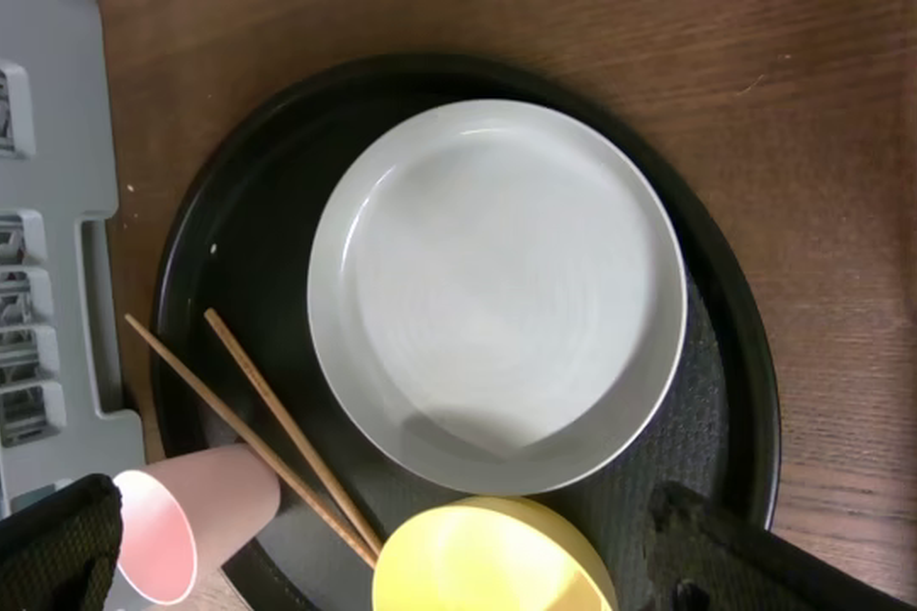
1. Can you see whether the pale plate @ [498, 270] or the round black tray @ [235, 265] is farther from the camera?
The round black tray is the farther one.
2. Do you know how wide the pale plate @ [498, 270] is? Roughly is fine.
roughly 18 cm
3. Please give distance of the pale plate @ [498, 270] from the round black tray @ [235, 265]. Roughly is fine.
roughly 18 cm
